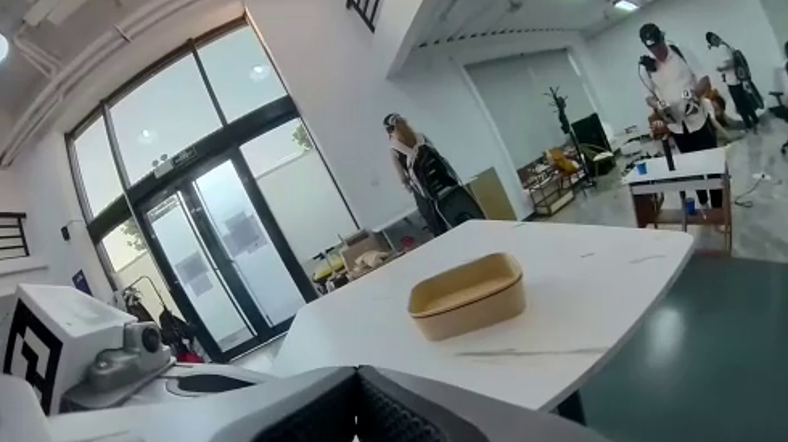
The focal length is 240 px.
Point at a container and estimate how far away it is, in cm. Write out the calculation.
Pixel: (468, 311)
Edges: (411, 316), (521, 278)
Apparent size = sqrt((521 - 411)^2 + (316 - 278)^2) = 116 px
Physical size: about 15.2 cm
Distance = focal length * physical size / apparent size = 240 * 15.2 / 116 = 31.4 cm
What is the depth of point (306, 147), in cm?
295.0
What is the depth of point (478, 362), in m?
0.252
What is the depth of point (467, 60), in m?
2.892
